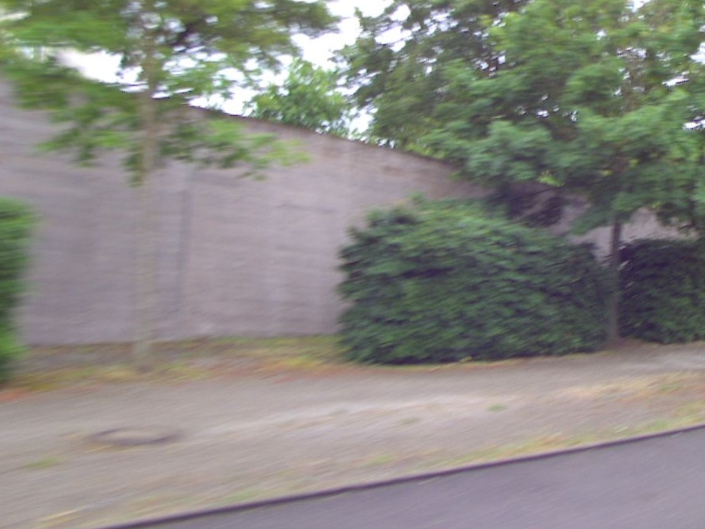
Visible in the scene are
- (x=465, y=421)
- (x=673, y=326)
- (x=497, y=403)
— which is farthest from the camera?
(x=673, y=326)

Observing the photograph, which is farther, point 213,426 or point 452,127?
point 452,127

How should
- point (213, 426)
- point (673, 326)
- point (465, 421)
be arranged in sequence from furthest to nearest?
point (673, 326), point (465, 421), point (213, 426)

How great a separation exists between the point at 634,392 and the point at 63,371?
621 cm

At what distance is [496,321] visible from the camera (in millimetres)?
11188

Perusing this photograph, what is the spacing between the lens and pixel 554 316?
38.7ft

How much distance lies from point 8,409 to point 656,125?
26.2ft

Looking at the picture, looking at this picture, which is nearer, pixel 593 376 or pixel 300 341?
pixel 593 376

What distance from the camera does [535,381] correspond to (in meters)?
9.50

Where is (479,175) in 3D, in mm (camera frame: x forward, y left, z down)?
(13005, -2042, -1358)

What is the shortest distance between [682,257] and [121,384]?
32.4ft

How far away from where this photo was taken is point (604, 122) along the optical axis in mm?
10951

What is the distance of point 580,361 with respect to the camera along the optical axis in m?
11.4

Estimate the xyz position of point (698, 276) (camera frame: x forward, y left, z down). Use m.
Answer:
(14.14, -6.22, 0.19)

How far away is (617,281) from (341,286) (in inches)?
190

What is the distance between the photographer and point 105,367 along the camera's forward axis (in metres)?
9.58

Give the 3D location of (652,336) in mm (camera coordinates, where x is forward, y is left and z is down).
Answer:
(14012, -5328, 1225)

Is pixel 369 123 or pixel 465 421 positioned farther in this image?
pixel 369 123

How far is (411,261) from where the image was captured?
1045 centimetres

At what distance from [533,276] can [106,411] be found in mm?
6220

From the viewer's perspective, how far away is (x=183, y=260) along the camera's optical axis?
12.9 m

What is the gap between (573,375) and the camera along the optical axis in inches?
397

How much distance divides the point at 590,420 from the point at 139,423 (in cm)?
376
